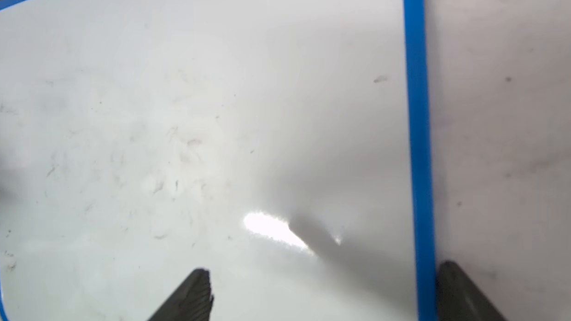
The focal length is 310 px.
[request] Say the depth of the whiteboard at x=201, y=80. Use mm.
[reply] 136 mm
[request] How far must the end effector travel sideways and vertically to aim directly at the whiteboard? Use mm.
[reply] left 52 mm and up 41 mm
